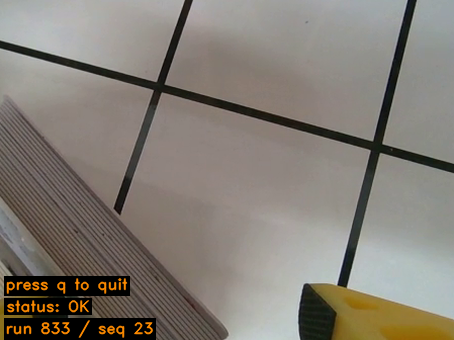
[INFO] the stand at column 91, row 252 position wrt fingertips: left 0.8 inches, up 0.4 inches and forward 0.3 inches
